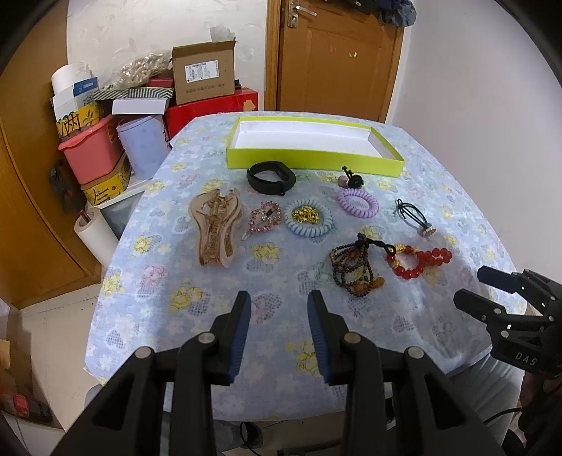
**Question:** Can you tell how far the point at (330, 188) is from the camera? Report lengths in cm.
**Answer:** 27.4 cm.

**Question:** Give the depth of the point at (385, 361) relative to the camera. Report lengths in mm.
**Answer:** 66 mm.

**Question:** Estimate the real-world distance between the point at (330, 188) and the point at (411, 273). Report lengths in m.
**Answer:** 0.149 m.

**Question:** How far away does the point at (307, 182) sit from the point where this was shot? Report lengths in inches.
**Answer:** 11.0 in.

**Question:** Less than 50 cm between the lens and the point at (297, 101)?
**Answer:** No.

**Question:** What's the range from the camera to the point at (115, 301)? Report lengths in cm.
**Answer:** 15.7 cm.

